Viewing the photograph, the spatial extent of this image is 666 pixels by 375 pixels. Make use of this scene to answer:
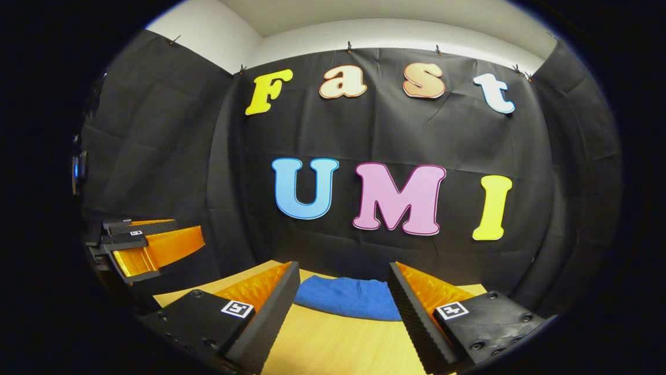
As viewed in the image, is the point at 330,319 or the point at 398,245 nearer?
the point at 330,319

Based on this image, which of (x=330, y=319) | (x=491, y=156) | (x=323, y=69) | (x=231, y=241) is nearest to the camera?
(x=330, y=319)

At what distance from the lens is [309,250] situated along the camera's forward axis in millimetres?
845

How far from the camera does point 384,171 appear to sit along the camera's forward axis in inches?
27.32

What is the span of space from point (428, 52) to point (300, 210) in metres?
1.157

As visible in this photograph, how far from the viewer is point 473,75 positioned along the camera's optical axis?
571 mm

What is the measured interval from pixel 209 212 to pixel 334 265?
2.496 feet

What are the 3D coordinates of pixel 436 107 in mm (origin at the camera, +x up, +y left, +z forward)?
(383, -433, 636)

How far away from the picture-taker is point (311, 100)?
827 mm

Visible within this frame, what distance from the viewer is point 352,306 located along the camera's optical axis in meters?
0.523

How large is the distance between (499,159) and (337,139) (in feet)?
2.336

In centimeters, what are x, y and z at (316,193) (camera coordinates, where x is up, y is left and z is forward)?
(-3.0, 7.0, 80.1)

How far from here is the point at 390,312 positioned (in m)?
0.473

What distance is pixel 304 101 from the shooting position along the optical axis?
83.3cm

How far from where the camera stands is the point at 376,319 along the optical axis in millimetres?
453

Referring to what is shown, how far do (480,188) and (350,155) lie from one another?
0.558 m

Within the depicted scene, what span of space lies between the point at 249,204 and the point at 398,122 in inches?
33.50

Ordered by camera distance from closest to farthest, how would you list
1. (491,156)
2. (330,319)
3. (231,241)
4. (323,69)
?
(330,319), (491,156), (323,69), (231,241)

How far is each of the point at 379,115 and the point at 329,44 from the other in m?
0.718

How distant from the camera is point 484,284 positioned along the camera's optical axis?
0.537m

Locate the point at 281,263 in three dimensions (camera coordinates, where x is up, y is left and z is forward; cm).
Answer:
(-46.3, 28.0, 90.5)

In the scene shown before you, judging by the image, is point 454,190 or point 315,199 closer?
point 454,190

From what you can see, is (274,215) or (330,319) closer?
(330,319)
